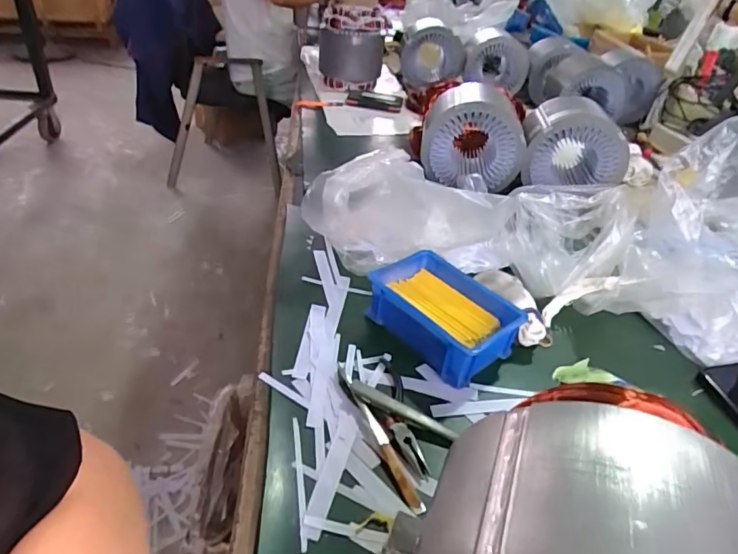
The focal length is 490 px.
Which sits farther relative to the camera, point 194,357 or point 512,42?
point 194,357

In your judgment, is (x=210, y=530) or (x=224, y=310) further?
(x=224, y=310)

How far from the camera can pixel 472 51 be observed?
4.394ft

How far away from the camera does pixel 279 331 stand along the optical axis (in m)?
0.53

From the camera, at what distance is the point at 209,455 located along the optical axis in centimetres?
100.2

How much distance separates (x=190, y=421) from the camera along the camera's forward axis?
1342 millimetres

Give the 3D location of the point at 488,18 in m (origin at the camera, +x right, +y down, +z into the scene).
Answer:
(0.447, -0.972, 1.857)

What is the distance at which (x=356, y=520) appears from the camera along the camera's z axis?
0.36m

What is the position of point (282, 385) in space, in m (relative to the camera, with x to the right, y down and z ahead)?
(-0.079, 0.099, 0.452)

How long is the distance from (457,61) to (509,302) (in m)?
1.09

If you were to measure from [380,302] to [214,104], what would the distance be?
2251 millimetres

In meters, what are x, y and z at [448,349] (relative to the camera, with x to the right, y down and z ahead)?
(0.075, 0.068, 0.464)

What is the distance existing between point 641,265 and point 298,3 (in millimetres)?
1746

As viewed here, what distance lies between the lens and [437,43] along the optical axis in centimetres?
136.7

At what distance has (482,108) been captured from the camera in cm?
75.2

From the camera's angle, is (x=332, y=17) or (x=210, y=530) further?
(x=332, y=17)

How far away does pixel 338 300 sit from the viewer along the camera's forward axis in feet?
1.88

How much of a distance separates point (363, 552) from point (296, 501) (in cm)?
6.1

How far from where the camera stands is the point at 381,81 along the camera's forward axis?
4.936 ft

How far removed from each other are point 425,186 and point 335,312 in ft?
0.56

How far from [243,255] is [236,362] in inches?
21.16

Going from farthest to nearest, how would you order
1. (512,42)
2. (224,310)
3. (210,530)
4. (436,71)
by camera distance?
(224,310) > (436,71) > (512,42) > (210,530)

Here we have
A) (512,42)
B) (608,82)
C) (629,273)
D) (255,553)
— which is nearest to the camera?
(255,553)
